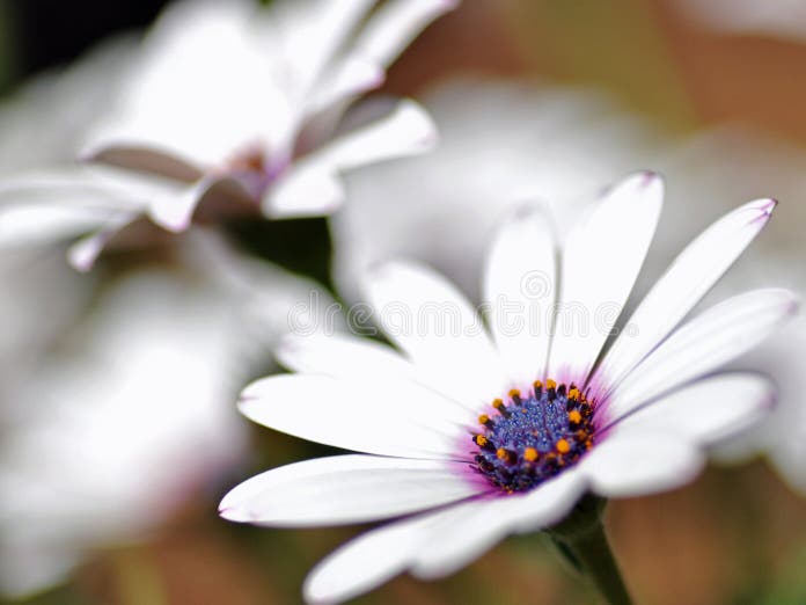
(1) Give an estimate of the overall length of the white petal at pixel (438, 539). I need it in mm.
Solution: 25 mm
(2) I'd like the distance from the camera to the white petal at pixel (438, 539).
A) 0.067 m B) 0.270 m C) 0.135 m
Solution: C) 0.135 m
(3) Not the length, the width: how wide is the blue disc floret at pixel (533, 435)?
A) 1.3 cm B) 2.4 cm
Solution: A) 1.3 cm
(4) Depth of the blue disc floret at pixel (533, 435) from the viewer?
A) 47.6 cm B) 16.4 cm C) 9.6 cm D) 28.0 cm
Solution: B) 16.4 cm
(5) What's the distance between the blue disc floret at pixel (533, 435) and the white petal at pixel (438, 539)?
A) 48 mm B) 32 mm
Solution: B) 32 mm
